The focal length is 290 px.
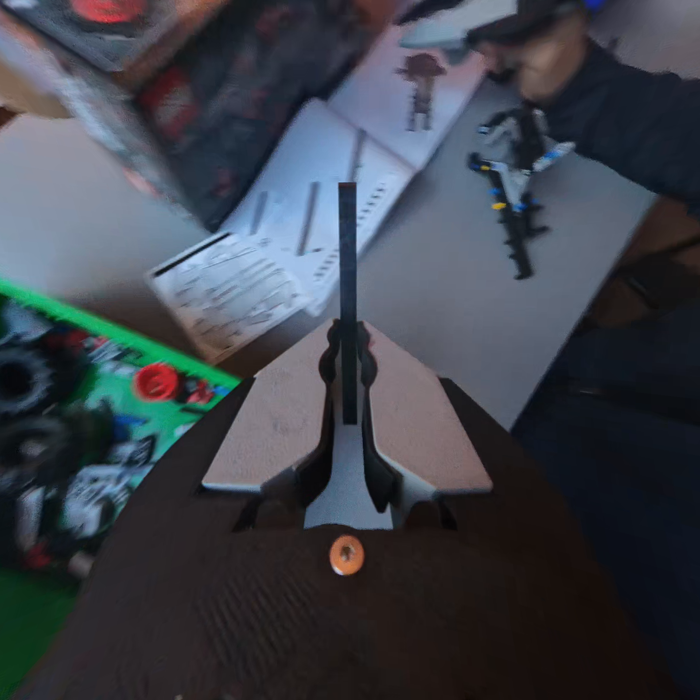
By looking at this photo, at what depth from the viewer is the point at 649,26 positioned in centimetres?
40.9

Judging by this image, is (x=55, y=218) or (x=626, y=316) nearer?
(x=55, y=218)

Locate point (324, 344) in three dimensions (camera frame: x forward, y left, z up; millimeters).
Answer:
(112, 10, 2)

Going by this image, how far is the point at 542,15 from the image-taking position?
247 millimetres

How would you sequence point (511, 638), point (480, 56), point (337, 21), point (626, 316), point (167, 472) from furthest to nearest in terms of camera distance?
point (626, 316), point (480, 56), point (337, 21), point (167, 472), point (511, 638)

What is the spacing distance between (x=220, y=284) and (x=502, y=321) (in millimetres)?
297

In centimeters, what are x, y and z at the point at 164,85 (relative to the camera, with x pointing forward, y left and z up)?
(17.0, 10.8, 15.3)

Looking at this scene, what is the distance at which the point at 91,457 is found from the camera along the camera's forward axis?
9.69 inches

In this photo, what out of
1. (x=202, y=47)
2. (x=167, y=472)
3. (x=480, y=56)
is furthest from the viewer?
(x=480, y=56)

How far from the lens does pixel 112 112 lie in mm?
179

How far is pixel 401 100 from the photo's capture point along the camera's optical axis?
1.116ft

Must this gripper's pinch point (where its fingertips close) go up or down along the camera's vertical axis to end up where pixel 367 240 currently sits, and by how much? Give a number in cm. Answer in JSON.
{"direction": "up", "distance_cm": 9.9}

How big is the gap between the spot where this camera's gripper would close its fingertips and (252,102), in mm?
216

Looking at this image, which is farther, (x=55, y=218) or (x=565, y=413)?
(x=565, y=413)

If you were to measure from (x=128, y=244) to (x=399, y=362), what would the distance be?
0.31 metres

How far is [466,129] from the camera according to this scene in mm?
349

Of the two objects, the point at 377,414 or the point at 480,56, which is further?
the point at 480,56

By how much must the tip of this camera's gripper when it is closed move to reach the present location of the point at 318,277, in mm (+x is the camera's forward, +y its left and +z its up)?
(146, 31, 59)

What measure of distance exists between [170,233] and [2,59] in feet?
0.44

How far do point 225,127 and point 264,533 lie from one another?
281mm

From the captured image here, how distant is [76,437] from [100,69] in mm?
242

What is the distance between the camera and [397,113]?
33.7 cm

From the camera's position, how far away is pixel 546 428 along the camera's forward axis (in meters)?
0.34

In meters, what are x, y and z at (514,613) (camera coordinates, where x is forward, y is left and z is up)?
(0.043, -0.024, -0.039)

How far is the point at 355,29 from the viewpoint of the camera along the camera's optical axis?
29.8 cm

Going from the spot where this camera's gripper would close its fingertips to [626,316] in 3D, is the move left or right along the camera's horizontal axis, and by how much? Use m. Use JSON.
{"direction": "right", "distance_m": 1.135}

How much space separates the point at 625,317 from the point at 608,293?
0.401 feet
